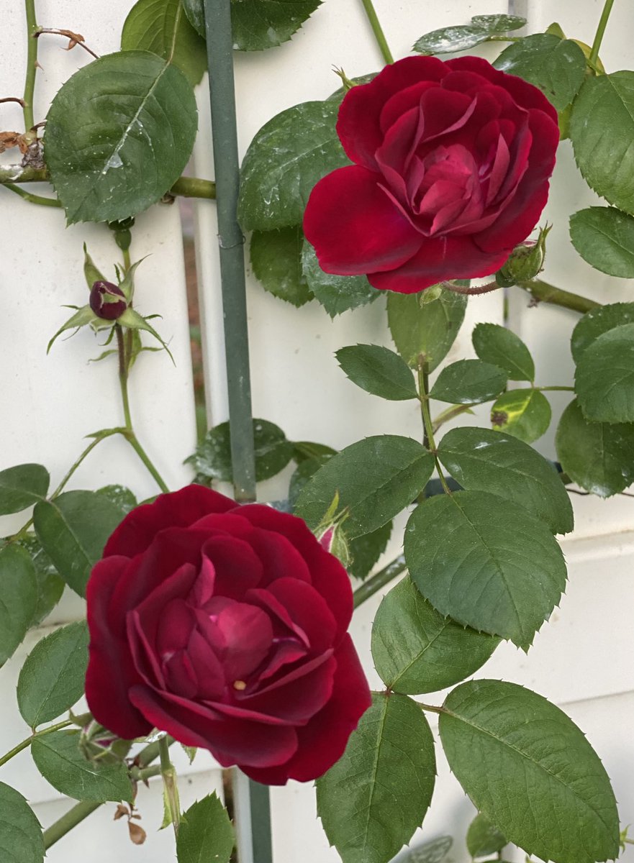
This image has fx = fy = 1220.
The estimated depth of the spot at pixel (71, 418) from the camera is 43.6 cm.
The estimated depth of the thorny stem at pixel (428, 423) from the camera is 38.2 cm.
The estimated depth of the unopened rose bud at pixel (524, 262) from the camera is 34.7 cm.
